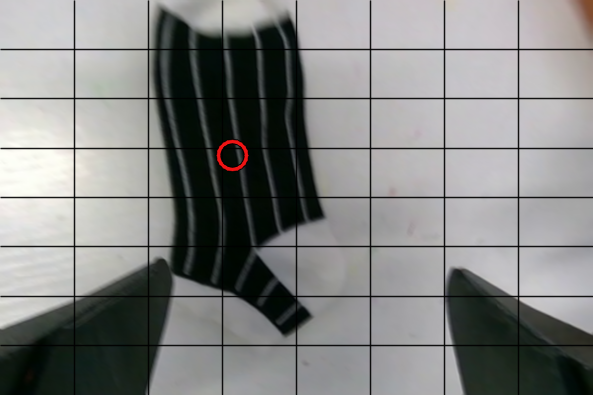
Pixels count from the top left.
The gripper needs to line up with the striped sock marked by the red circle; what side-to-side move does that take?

Left by 4.6 cm.

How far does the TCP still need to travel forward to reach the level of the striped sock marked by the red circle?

10.9 cm.

